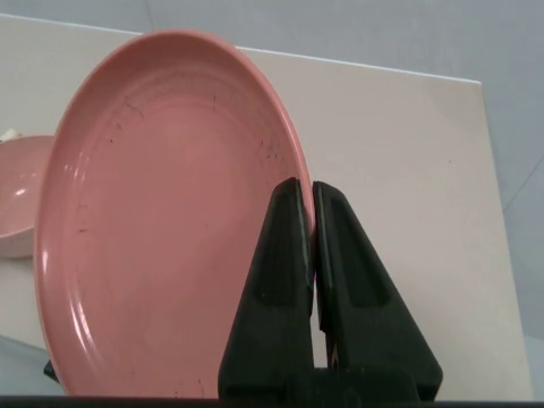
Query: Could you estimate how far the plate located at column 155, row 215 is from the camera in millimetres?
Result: The plate located at column 155, row 215 sits 194 millimeters from the camera.
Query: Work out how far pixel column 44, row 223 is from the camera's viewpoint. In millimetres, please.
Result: The range from the camera to pixel column 44, row 223 is 215 millimeters.
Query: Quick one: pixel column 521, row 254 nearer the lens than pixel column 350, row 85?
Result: No.
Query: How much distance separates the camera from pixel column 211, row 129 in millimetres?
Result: The camera sees pixel column 211, row 129 at a depth of 175 millimeters.
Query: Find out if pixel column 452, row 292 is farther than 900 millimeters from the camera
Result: No.
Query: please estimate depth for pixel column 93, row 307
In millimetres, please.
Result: Pixel column 93, row 307 lies at roughly 204 millimeters from the camera.
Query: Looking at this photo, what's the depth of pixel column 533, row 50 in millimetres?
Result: The range from the camera to pixel column 533, row 50 is 537 millimeters.
